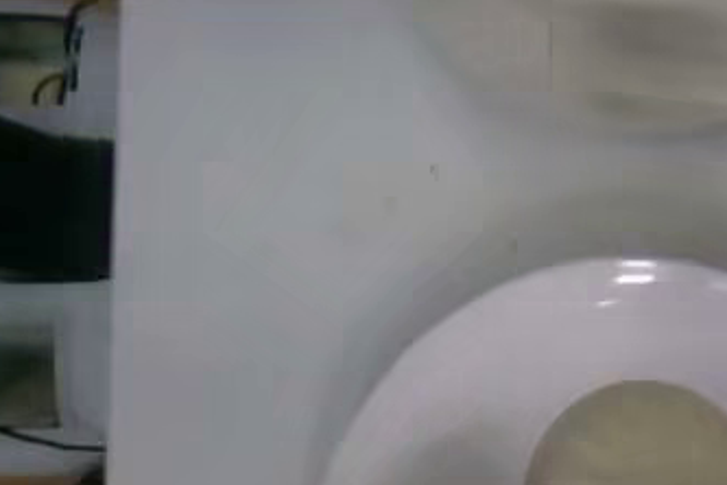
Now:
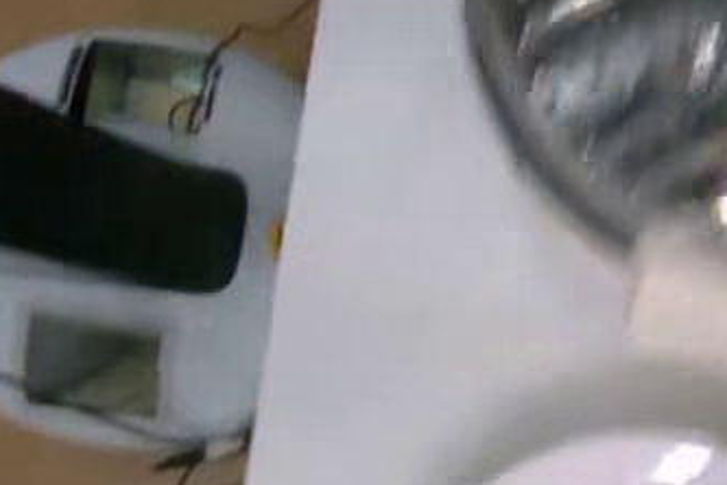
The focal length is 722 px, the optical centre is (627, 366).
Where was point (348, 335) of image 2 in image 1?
[208, 200]
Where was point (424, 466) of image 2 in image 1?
[327, 346]
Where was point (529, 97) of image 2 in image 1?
out of view
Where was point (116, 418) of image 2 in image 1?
[22, 433]
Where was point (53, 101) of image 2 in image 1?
out of view
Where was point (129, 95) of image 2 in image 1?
out of view
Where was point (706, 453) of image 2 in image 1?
[671, 275]
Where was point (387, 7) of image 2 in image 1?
out of view
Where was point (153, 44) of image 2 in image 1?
out of view
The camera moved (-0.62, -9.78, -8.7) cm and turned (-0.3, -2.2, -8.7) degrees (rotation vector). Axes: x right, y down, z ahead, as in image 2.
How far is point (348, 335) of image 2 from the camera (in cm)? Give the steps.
In image 1: (208, 200)
Lens distortion: small
Corrected for the turn = (208, 200) rotated by (0.3, 2.2, 8.7) degrees = (273, 141)
Parallax in y = 141 - 335 = -194 px
Pixels from centre = 141 - 366 = -225 px
Depth = (focal length · move down - pixels from centre · move ahead) / parallax = (722 · (-9.78) - (-225) · (-8.7)) / (-194) = (-7061.16 - 1957.5) / (-194) = -9018.66 / (-194) = 46.5 cm
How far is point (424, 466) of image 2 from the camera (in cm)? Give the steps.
In image 1: (327, 346)
Lens distortion: small
Corrected for the turn = (327, 346) rotated by (0.3, 2.2, 8.7) degrees = (365, 300)
Parallax in y = 300 - 466 = -166 px
Pixels from centre = 300 - 366 = -66 px
Depth = (focal length · move down - pixels from centre · move ahead) / parallax = (722 · (-9.78) - (-66) · (-8.7)) / (-166) = (-7061.16 - 574.2) / (-166) = -7635.36 / (-166) = 46.0 cm
